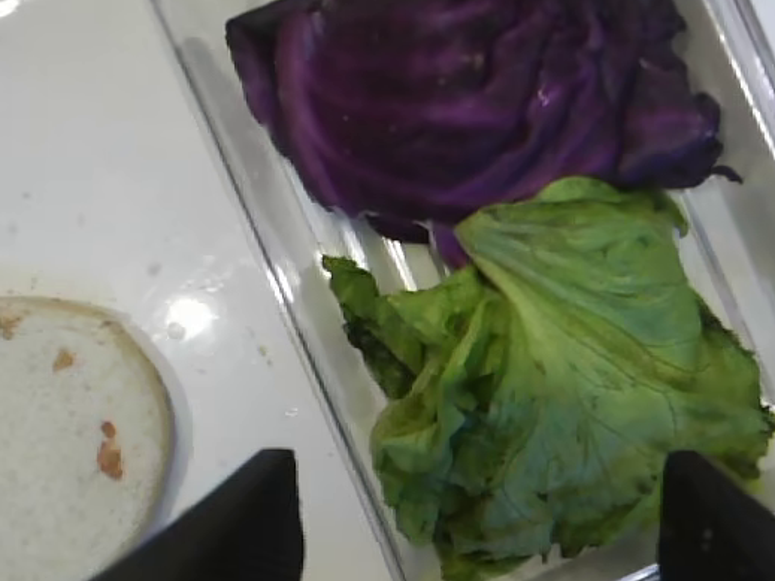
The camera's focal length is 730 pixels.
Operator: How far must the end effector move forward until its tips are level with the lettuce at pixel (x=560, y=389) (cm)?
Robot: It's 7.1 cm.
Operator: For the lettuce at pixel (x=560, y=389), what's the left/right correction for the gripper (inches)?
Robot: It comes to 0.8 in right.
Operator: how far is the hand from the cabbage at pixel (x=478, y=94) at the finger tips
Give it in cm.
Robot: Around 10.6 cm, I'd say.
